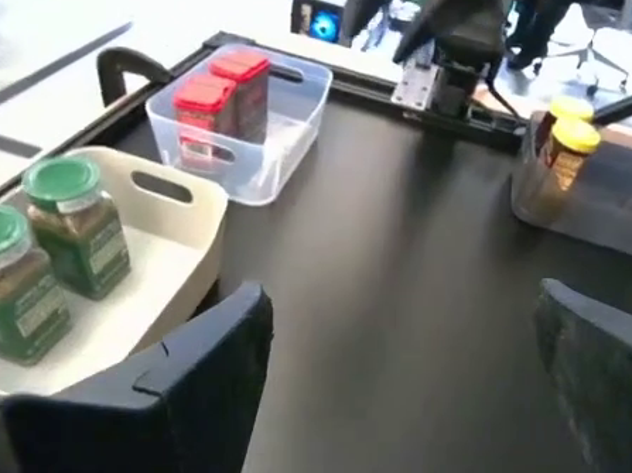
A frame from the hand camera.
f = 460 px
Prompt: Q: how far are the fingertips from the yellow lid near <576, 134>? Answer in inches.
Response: 17.6 in

